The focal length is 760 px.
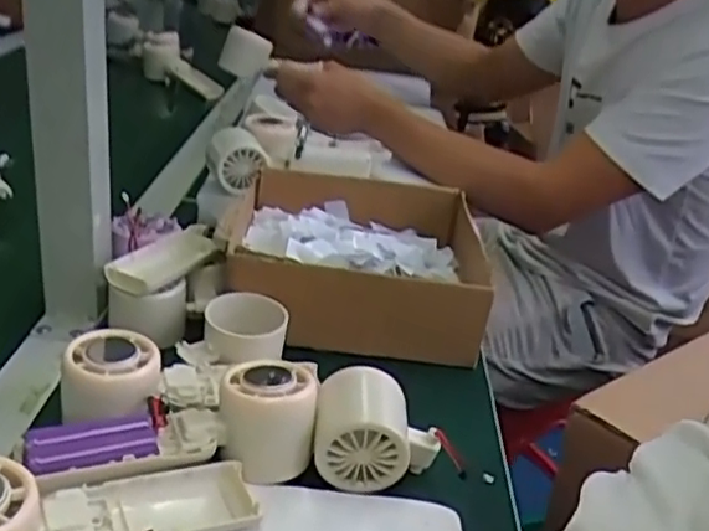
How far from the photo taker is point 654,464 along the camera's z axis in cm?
33.5

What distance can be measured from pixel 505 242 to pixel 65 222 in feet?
2.326

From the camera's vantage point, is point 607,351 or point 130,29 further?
point 130,29

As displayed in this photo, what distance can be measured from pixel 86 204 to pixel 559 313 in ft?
2.255

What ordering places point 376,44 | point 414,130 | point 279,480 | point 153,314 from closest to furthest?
point 279,480 → point 153,314 → point 414,130 → point 376,44

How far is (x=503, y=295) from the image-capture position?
3.232 ft

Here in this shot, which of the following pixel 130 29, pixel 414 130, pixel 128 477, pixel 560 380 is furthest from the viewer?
pixel 130 29

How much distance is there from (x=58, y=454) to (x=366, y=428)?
0.164 metres

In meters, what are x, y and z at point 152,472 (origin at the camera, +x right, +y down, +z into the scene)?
(-0.108, 0.110, 0.403)

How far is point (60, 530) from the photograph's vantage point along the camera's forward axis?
352 millimetres

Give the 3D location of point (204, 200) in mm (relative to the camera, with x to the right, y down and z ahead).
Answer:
(-143, -62, 722)

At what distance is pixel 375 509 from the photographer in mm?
429

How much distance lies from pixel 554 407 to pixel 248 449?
72.9 cm

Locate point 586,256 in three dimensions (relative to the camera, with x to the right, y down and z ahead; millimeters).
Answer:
(299, -12, 973)

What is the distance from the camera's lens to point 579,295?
1.004m

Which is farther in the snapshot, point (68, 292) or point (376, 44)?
point (376, 44)

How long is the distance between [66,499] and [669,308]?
2.776ft

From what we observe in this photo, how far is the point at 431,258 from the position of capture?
65.3 cm

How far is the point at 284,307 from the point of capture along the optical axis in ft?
1.774

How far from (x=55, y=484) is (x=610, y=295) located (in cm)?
79.3

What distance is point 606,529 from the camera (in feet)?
0.959

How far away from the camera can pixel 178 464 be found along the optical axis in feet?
1.348

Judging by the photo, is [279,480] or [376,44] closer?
[279,480]
